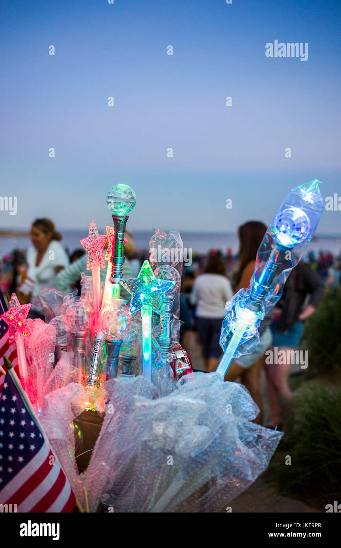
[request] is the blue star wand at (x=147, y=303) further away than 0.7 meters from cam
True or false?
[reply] true
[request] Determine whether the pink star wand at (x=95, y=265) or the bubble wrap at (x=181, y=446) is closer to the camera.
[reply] the bubble wrap
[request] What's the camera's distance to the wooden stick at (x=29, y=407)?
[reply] 1.045 meters
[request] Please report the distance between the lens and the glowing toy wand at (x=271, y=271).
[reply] 1.105 meters
